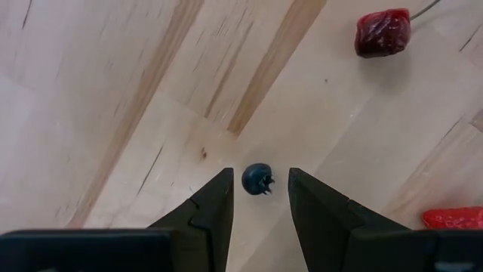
If the dark red cherry seen at (383,32) and the tiny dark blueberry seen at (256,180) swapped places, which way would the tiny dark blueberry seen at (256,180) have to move across the image, right or left? Answer: Right
Which one, the tiny dark blueberry seen at (256,180) or the dark red cherry seen at (383,32), is not the leftmost of the two? Answer: The dark red cherry
